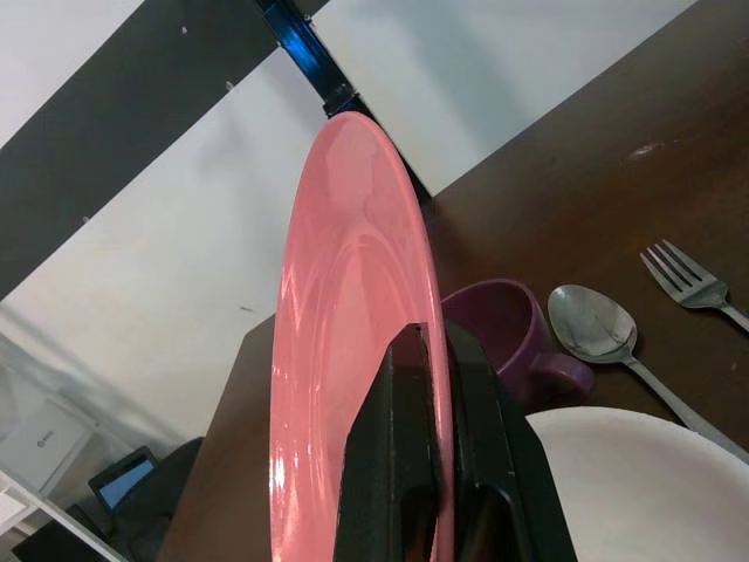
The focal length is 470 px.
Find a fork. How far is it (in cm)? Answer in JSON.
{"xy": [691, 282], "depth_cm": 25.7}
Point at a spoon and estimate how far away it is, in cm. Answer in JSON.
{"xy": [597, 334], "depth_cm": 26.4}
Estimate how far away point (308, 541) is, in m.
0.187
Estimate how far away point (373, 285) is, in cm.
17.0
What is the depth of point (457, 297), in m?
0.282
